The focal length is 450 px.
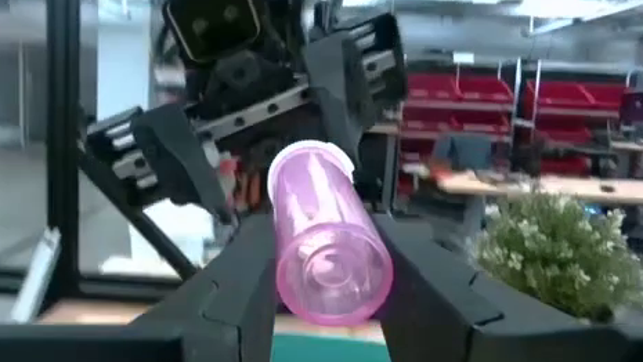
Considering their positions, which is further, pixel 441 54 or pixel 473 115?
pixel 441 54

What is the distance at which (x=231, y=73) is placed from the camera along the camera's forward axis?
0.239 meters

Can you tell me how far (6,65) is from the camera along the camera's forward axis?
4.359 meters

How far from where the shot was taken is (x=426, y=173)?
289.4cm

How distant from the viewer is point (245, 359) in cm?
6.4

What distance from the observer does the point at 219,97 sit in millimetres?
240

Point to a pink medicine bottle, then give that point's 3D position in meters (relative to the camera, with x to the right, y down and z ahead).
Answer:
(320, 236), at (-0.001, 0.011, 0.087)

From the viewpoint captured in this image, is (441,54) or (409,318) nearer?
(409,318)

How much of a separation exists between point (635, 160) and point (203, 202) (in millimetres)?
4352

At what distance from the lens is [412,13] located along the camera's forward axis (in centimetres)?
455.9

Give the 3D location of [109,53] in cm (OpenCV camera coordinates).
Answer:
(-221.7, -133.8, 441.7)

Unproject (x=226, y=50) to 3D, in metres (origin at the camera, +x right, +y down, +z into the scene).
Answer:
(-0.053, -0.073, 0.241)

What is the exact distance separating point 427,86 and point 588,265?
12.618 feet

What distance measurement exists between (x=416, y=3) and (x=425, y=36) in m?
0.343

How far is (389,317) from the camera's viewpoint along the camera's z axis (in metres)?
0.093

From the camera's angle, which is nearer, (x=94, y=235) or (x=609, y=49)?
(x=94, y=235)

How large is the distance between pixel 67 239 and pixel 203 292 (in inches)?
25.99

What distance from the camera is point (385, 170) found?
417.4 centimetres
